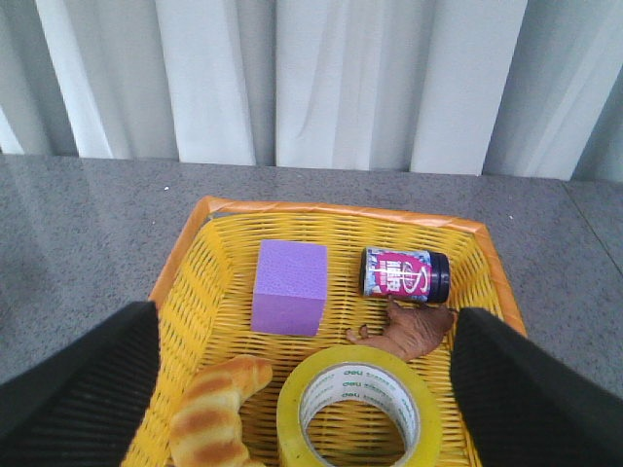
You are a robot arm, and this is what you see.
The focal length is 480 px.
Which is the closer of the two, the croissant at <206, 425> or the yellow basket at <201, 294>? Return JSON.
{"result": "croissant"}

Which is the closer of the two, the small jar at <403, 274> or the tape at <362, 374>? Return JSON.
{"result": "tape"}

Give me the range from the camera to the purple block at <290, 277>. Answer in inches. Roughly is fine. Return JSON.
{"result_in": 16}

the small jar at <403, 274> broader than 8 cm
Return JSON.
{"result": false}

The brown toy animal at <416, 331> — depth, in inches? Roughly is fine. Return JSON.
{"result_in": 16}

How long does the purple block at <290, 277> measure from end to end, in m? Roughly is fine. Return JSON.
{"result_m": 0.08}

